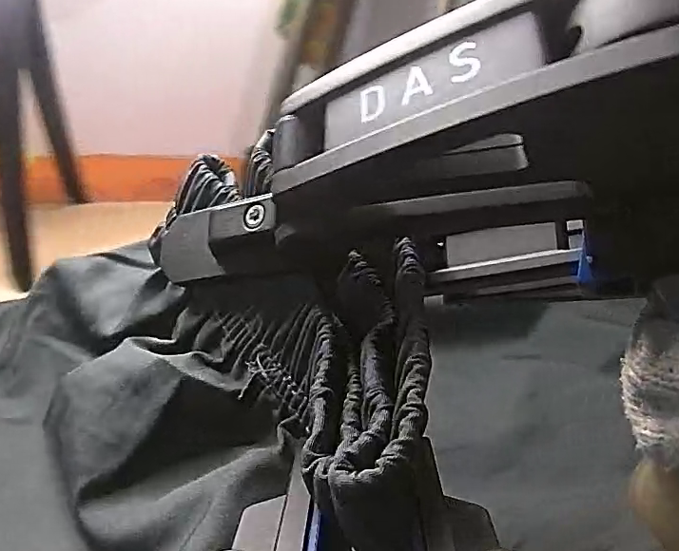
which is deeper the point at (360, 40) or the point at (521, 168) point at (360, 40)
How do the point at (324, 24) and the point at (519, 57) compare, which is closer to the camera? point at (519, 57)
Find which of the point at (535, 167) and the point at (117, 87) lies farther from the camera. point at (117, 87)
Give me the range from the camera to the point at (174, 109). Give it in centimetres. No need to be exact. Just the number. 41
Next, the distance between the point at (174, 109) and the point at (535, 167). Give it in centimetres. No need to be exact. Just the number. 38
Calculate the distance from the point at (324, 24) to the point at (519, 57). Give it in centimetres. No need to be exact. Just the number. 36
